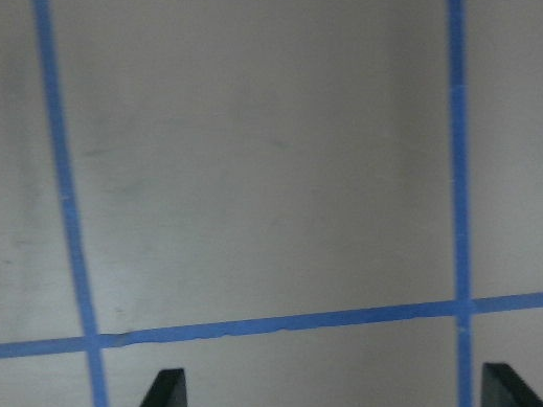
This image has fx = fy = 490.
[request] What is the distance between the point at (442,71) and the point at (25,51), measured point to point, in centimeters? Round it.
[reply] 25
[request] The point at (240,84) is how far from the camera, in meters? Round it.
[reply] 0.29
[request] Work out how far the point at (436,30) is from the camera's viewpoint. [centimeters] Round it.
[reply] 28
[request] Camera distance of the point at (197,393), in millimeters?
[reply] 323
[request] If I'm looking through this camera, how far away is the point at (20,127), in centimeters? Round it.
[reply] 30
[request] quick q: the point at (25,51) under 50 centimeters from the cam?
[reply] Yep.
